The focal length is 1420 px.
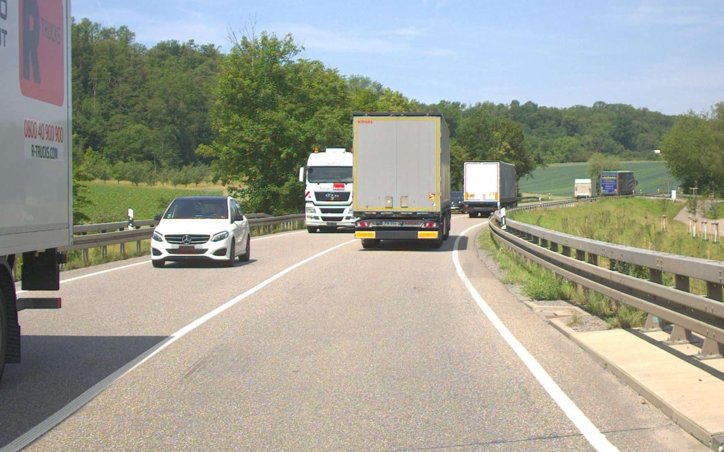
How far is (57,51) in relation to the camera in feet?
40.7

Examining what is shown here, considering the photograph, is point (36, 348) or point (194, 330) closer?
point (36, 348)

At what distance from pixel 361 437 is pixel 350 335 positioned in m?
6.50

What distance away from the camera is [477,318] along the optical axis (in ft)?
60.5

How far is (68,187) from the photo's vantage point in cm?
1286

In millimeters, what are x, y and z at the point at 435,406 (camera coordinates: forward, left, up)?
(10726, -550, -1348)

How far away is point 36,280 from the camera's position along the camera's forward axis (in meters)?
12.2

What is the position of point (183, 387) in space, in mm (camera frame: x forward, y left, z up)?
(11645, 1456, -1312)

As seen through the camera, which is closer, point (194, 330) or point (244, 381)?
point (244, 381)

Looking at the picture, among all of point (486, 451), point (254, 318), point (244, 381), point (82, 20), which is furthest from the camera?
point (254, 318)

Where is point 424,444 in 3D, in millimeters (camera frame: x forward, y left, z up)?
(9149, -400, -1395)

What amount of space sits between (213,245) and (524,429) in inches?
869

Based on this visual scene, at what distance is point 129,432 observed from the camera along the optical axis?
31.1ft

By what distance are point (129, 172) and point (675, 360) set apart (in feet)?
95.3

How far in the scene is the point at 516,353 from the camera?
46.5 ft

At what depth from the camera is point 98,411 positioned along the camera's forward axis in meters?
10.4

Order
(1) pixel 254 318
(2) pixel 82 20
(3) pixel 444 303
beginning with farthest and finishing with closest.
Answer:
(3) pixel 444 303 > (1) pixel 254 318 > (2) pixel 82 20

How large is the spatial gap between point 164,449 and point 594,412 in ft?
10.7

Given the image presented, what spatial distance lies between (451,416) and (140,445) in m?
2.45

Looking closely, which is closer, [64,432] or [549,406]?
[64,432]

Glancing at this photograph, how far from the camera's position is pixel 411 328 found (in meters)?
16.9

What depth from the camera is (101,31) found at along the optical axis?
1428cm

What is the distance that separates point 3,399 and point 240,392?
73.2 inches
